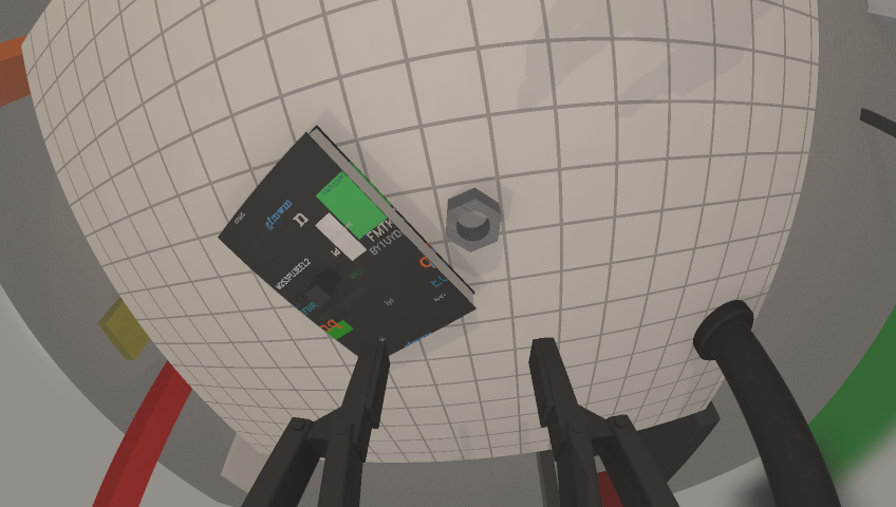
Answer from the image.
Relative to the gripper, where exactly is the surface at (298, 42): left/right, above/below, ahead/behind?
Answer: left by 0.110 metres / up by 0.129 metres / forward by 0.142 metres
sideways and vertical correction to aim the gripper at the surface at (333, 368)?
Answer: left by 0.140 metres / down by 0.202 metres
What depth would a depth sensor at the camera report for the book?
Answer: 0.260 metres
